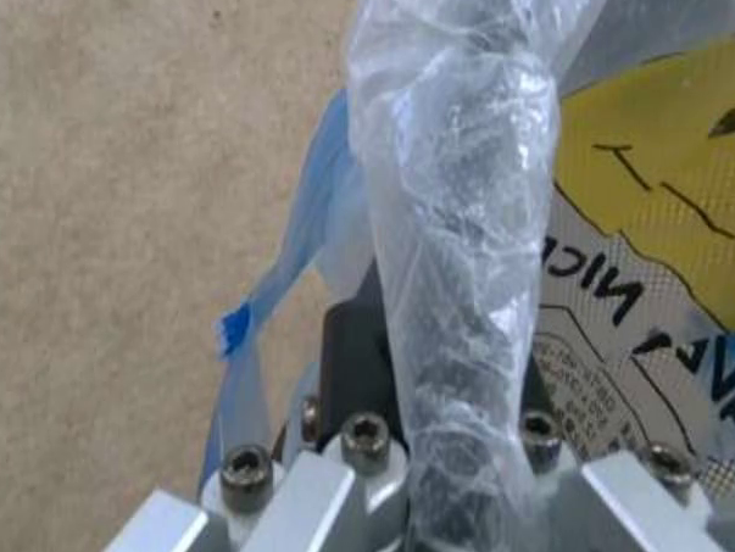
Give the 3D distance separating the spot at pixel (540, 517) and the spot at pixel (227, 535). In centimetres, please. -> 4.9 cm
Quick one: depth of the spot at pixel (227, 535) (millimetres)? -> 86 mm
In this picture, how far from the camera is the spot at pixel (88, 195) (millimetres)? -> 476 mm
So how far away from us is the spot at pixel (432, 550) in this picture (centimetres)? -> 9.5 cm
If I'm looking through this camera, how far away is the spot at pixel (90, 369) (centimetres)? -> 42.4 cm
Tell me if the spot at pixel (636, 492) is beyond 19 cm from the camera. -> No
